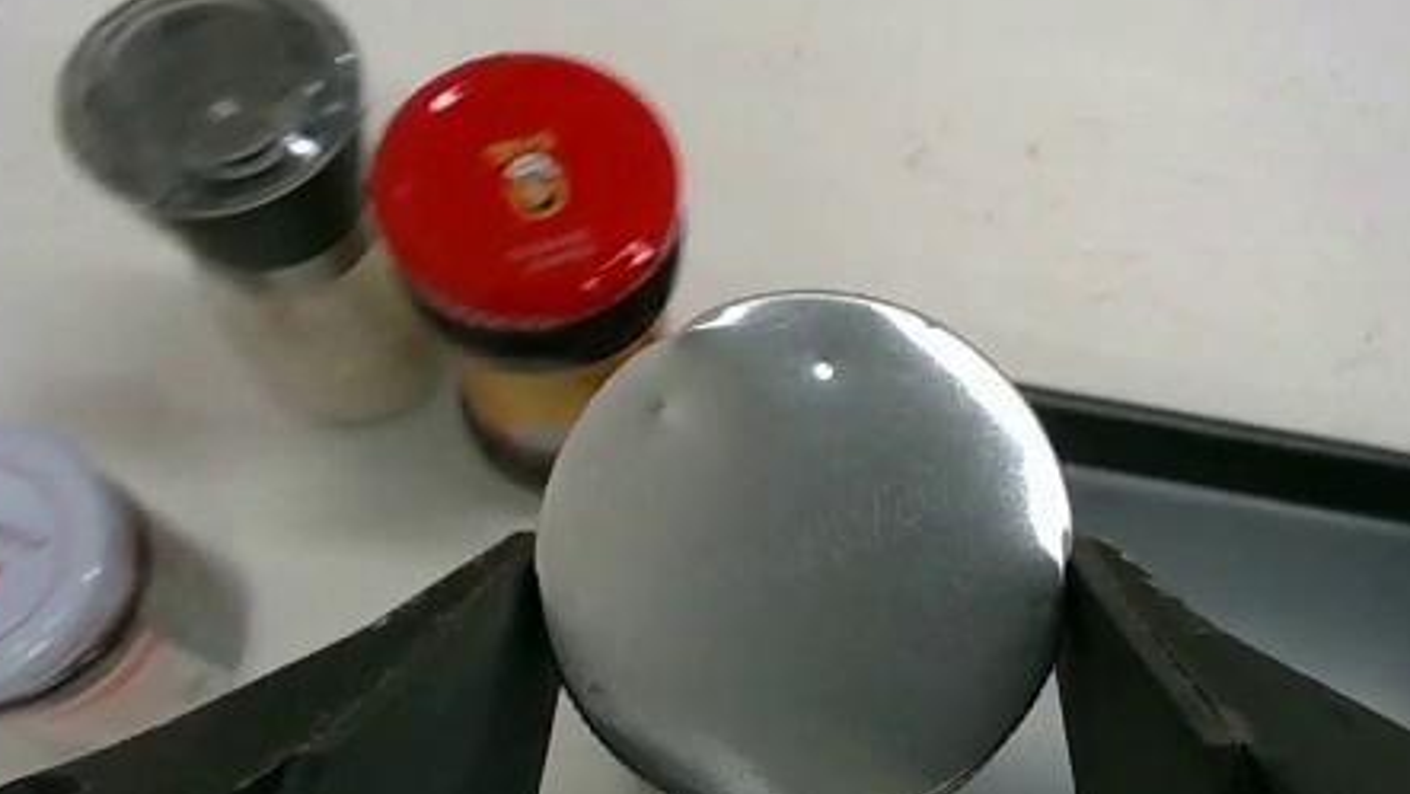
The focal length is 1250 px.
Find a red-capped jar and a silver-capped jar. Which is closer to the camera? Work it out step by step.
Red-capped jar: at (527, 170), depth: about 26.6 cm
Silver-capped jar: at (802, 534), depth: about 13.2 cm
Comparison: 13.2 < 26.6
Closer to the camera: silver-capped jar
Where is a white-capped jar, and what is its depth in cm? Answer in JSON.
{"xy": [17, 591], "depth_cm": 25.9}
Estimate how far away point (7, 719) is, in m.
0.27
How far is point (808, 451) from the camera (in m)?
0.13
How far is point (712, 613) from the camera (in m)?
0.13
